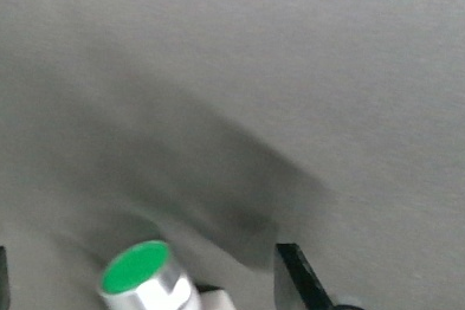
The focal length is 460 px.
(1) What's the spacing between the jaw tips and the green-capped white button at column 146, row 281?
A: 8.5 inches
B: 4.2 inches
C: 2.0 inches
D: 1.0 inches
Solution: D
